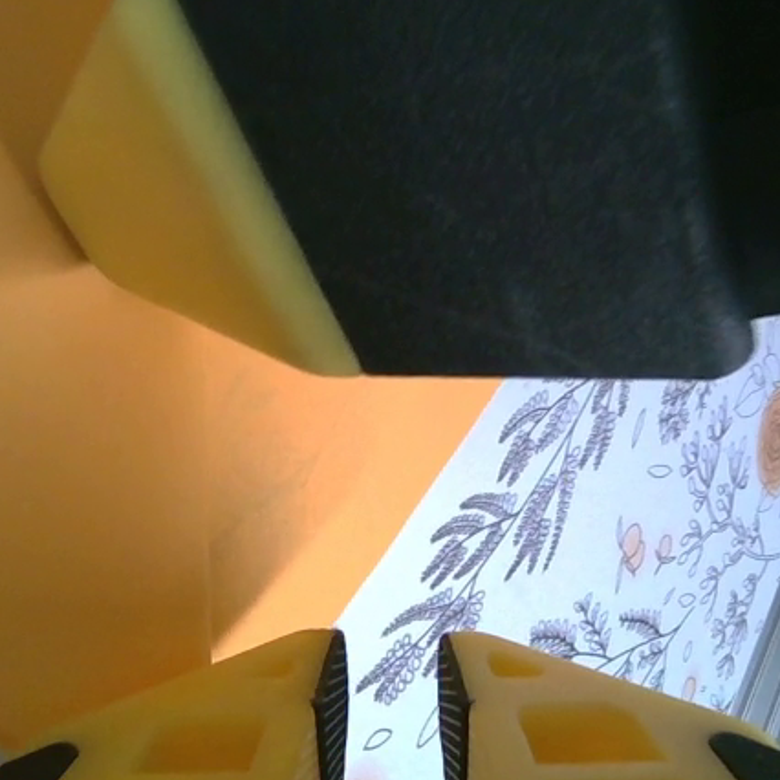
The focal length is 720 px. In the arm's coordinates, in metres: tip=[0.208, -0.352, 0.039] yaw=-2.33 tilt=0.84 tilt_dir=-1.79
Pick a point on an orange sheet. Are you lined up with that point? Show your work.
Orange sheet: at (63, 497)
Where the gripper would land if it went straight down: (290, 619)
Error right in the picture ≈ -0.033 m
Error up in the picture ≈ 0.024 m
Picture right, in the arm's axes = (cos(yaw), sin(yaw)) = (cos(-2.33), sin(-2.33)) = (-0.688, -0.725)
Picture up, in the arm's axes = (-sin(yaw), cos(yaw)) = (0.725, -0.688)
Move = error right × picture right + error up × picture up = -0.033 × (-0.688, -0.725) + 0.024 × (0.725, -0.688) = (0.040, 0.007) m
Target = tip + move = (0.208, -0.352) + (0.040, 0.007) = (0.248, -0.345) m
Length of the move = √(0.040² + 0.007²) = 0.041 m
Lined up (within 0.02 m)? 0.041 ≥ 0.02, so no
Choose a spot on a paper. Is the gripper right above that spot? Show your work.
Paper: at (606, 524)
Where the gripper would land if it went straight down: (290, 619)
Error right in the picture ≈ 0.095 m
Error up in the picture ≈ -0.002 m
Picture right, in the arm's axes = (cos(yaw), sin(yaw)) = (cos(-2.33), sin(-2.33)) = (-0.688, -0.725)
Picture up, in the arm's axes = (-sin(yaw), cos(yaw)) = (0.725, -0.688)
Move = error right × picture right + error up × picture up = 0.095 × (-0.688, -0.725) + (-0.002) × (0.725, -0.688) = (-0.067, -0.067) m
Target = tip + move = (0.208, -0.352) + (-0.067, -0.067) = (0.141, -0.419) m
Length of the move = √((-0.067)² + (-0.067)²) = 0.095 m
Lined up (within 0.02 m)? 0.095 ≥ 0.02, so no
